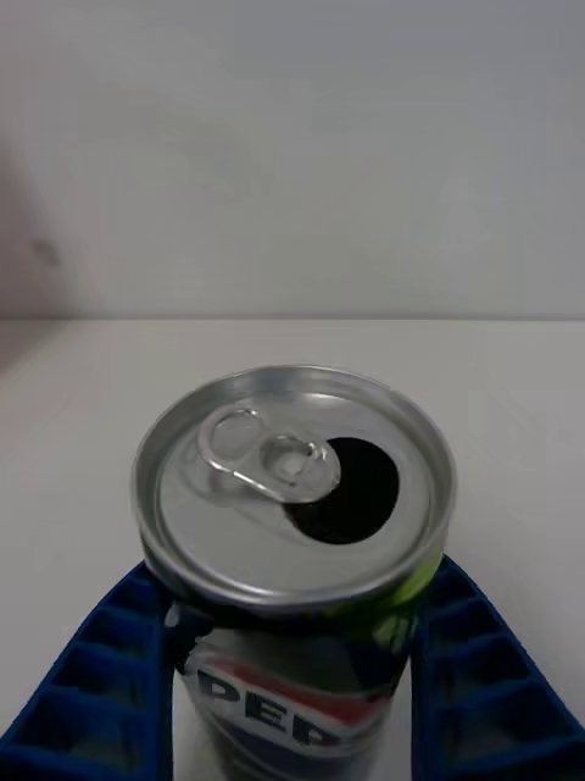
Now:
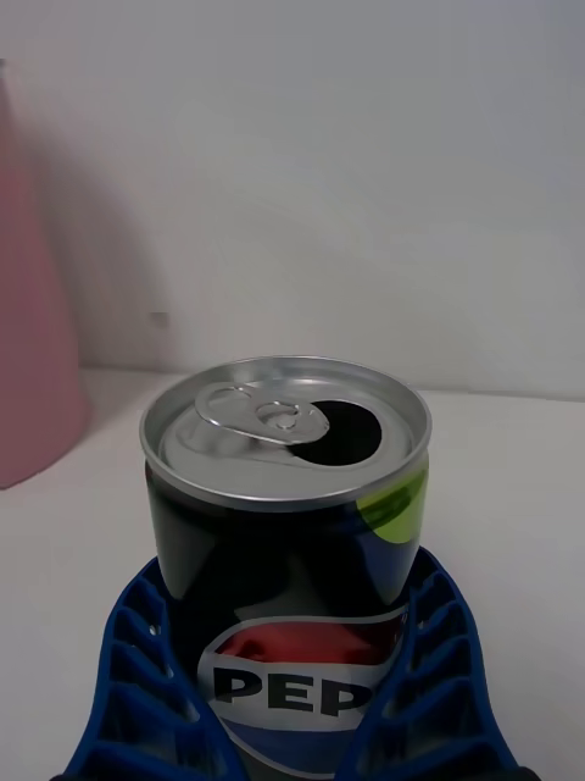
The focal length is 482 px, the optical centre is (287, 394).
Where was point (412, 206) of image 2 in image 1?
[334, 91]
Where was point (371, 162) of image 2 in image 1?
[278, 31]
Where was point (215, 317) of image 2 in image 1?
[111, 248]
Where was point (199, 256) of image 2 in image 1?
[80, 170]
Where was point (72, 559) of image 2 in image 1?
out of view
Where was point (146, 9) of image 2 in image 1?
out of view
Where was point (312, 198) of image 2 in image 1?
[210, 84]
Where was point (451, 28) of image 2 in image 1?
out of view
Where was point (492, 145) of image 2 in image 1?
out of view
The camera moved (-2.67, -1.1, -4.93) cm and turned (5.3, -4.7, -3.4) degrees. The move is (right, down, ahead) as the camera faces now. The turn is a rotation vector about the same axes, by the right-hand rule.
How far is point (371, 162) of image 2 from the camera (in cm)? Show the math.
In image 1: (278, 31)
Lens distortion: too large to triangulate
Depth ≈ 29.6 cm
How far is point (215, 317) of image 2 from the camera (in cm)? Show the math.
In image 1: (111, 248)
Lens distortion: small
With the camera's turn undone = (111, 248) rotated by (-5.3, 4.7, 3.4) degrees = (165, 290)
Parallax in x = 165 - 215 = -50 px
Pixels from centre = 165 - 287 = -122 px
Depth = (focal length * move right - pixels from centre * move ahead) / parallax = (482 * (-2.67) - (-122) * (-4.93)) / (-50) = (-1286.94 - 601.46) / (-50) = -1888.4 / (-50) = 37.8 cm
